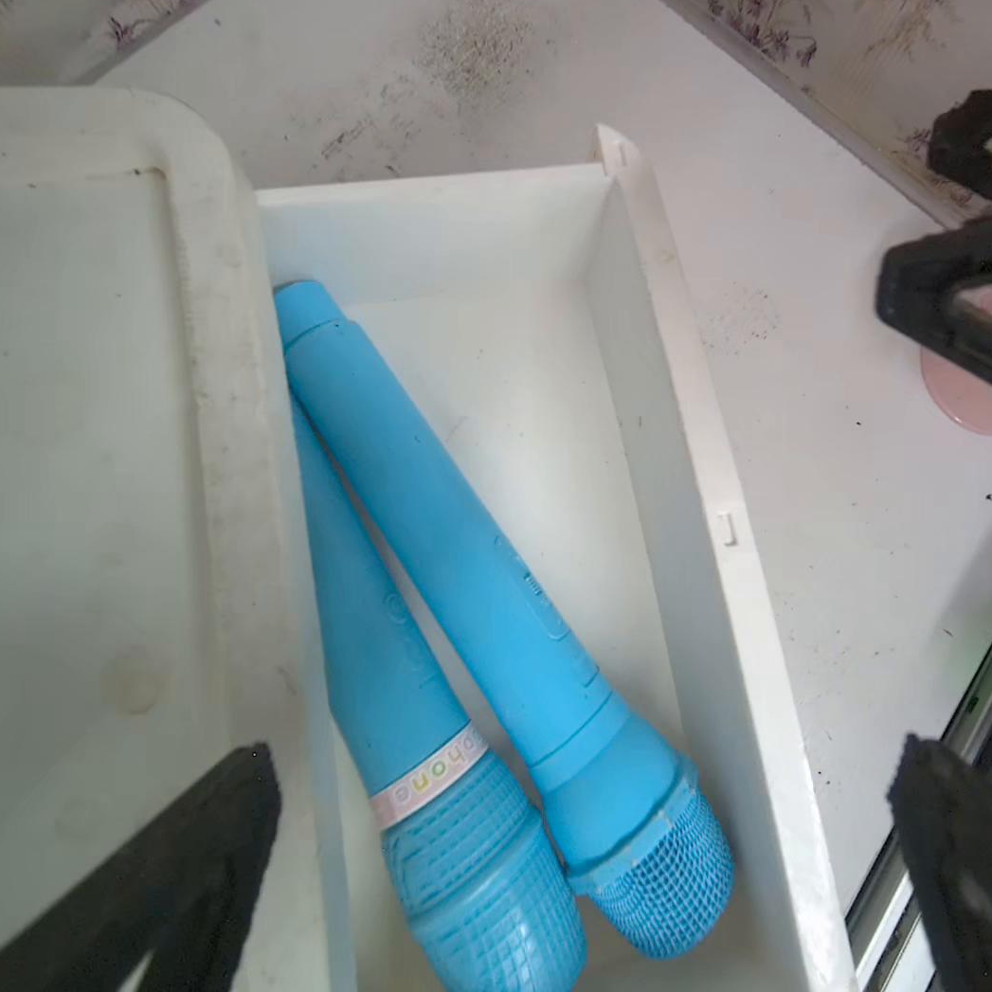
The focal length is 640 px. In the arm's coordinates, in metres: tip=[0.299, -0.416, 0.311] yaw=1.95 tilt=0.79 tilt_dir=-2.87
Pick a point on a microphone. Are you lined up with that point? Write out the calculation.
Microphone: at (635, 828)
Where the gripper would land if lowered straight down: (555, 704)
Gap right in the picture: about 0.022 m
Gap up in the picture: about -0.030 m
Picture right, in the arm's axes = (cos(yaw), sin(yaw)) = (cos(1.95), sin(1.95)) = (-0.370, 0.929)
Picture up, in the arm's axes = (-sin(yaw), cos(yaw)) = (-0.929, -0.370)
Move = gap right * picture right + gap up * picture up = 0.022 * (-0.370, 0.929) + (-0.030) * (-0.929, -0.370) = (0.020, 0.032) m
Target = tip + move = (0.299, -0.416) + (0.020, 0.032) = (0.319, -0.384) m
Length of the move = sqrt(0.020^2 + 0.032^2) = 0.038 m
Lined up (within 0.02 m)? 0.038 >= 0.02, so no
